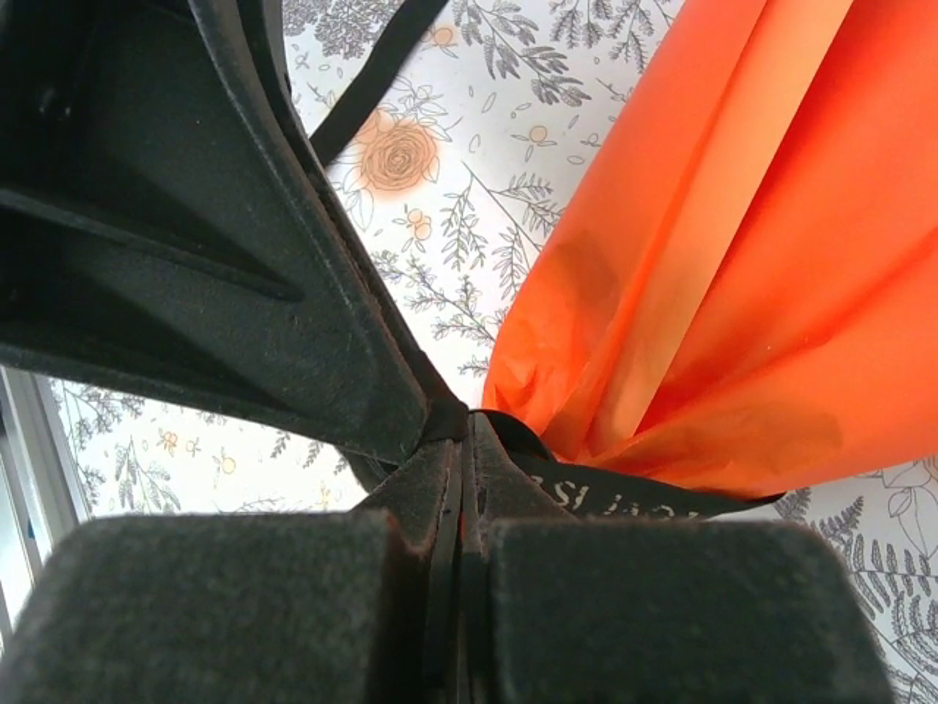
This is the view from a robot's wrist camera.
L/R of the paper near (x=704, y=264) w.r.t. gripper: right
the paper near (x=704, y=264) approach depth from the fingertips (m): 0.074
